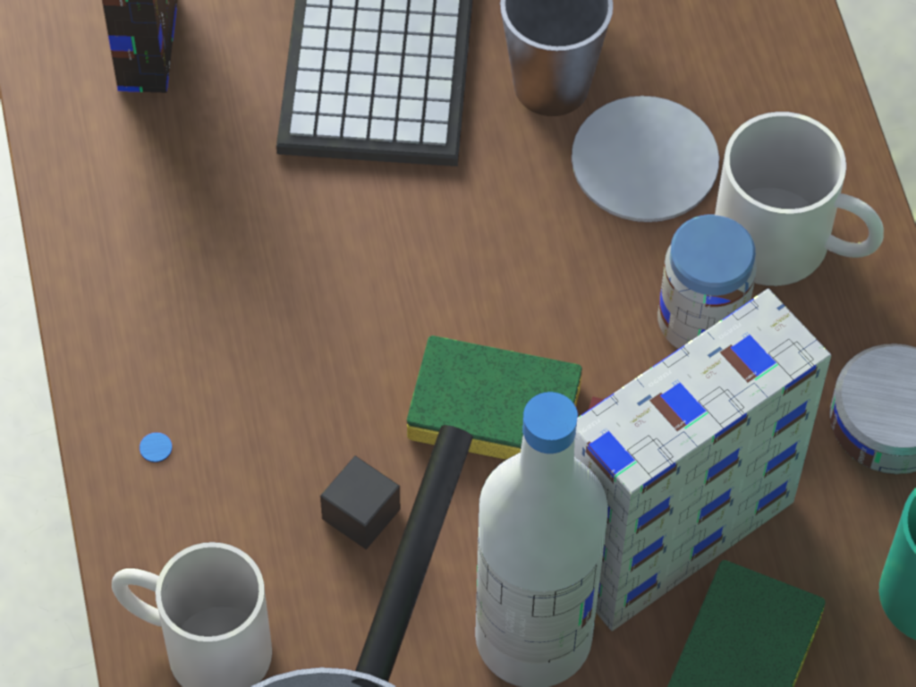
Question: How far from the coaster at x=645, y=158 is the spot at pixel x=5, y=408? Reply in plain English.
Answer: Roughly 1.12 m.

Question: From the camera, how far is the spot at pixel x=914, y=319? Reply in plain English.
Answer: Its depth is about 1.91 m.

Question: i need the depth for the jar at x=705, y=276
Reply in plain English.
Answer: Somewhere near 1.81 m.

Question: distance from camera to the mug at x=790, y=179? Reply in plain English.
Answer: Somewhere near 1.94 m.

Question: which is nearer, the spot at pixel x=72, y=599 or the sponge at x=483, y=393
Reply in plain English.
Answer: The nearer one is the sponge at x=483, y=393.

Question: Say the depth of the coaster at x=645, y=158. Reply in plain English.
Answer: Estimated at 1.97 m.

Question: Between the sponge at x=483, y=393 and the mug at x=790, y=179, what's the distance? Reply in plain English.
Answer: Somewhere around 0.28 m.

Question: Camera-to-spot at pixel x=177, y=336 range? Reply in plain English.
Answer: I'd estimate 1.90 m.

